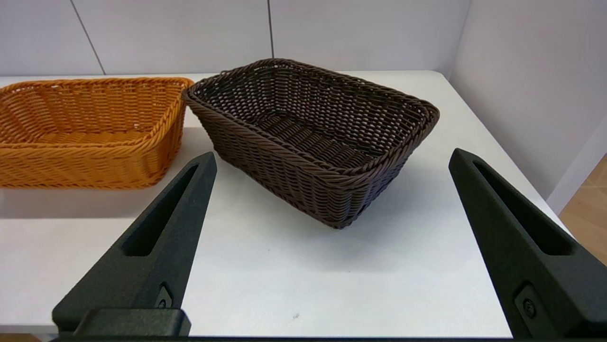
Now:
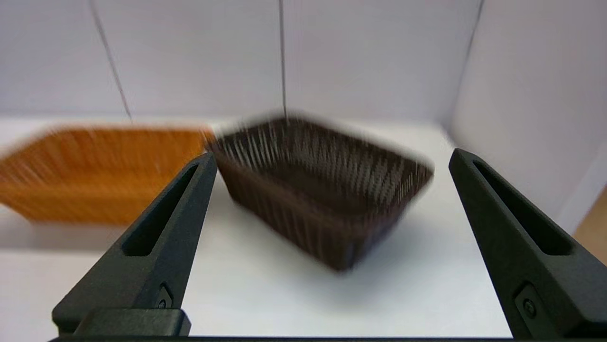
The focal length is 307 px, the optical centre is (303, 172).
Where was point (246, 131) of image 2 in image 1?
[229, 78]
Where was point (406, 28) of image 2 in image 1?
out of view
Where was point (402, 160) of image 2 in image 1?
[403, 103]
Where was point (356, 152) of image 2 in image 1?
[352, 96]
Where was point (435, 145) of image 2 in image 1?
[437, 94]
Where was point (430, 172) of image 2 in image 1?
[434, 115]
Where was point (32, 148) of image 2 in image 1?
out of view
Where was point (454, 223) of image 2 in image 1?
hidden
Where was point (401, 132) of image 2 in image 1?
[399, 78]
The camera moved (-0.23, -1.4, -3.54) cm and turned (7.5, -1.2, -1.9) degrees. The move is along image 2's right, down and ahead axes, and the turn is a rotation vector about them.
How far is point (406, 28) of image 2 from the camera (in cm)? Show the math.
Same point in image 1: out of view, so can't triangulate
Estimated depth ≈ 65.4 cm
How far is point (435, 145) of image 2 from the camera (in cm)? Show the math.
Same point in image 1: (437, 94)
Lens distortion: small
Without the rotation = (437, 94) rotated by (-7.5, 1.2, 1.9) degrees = (443, 140)
Parallax in x = 443 - 435 = 8 px, too small to triangulate
Estimated depth ≈ 66.7 cm
